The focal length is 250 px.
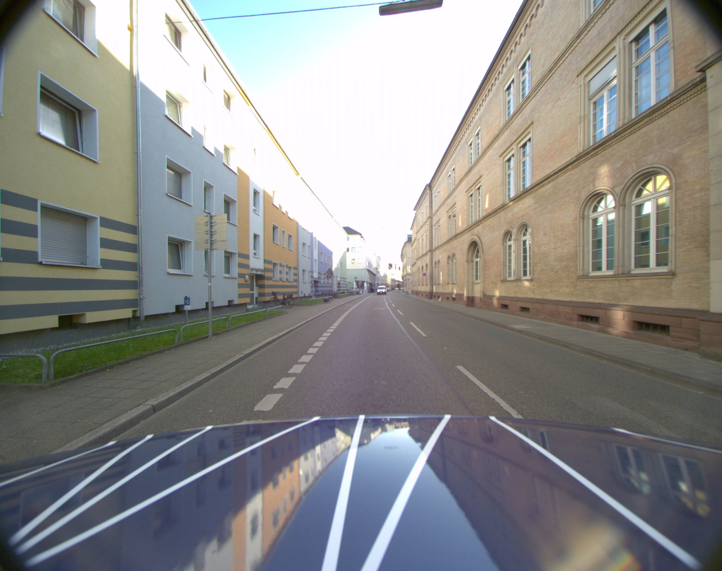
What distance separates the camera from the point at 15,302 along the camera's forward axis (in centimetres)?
509

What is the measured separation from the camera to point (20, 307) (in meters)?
5.16

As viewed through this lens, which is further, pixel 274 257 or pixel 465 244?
pixel 465 244

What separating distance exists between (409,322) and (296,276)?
585 inches

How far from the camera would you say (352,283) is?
218 feet

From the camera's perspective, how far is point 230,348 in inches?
264

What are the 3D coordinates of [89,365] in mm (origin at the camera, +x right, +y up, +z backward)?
(-4991, -1402, -4631)

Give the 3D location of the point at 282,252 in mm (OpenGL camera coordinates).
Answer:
(-6340, 2829, -20033)

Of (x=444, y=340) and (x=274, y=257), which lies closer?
(x=444, y=340)

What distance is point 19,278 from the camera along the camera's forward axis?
5.16m

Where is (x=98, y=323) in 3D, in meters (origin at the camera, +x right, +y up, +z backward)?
(-6.96, -0.92, -6.69)

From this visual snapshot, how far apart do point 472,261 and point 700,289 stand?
13.8 m

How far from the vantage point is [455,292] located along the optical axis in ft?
73.5

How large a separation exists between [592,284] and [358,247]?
5968cm

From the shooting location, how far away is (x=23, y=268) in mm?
5185

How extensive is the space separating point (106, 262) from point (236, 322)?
4.31 meters

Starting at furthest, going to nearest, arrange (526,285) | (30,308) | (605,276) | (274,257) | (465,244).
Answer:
1. (465,244)
2. (274,257)
3. (526,285)
4. (605,276)
5. (30,308)

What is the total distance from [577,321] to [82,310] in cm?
1462

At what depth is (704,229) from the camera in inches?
214

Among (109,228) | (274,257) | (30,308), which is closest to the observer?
(30,308)

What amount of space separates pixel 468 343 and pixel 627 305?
4.44m

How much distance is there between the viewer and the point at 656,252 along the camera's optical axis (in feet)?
21.5

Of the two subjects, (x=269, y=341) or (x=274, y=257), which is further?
(x=274, y=257)
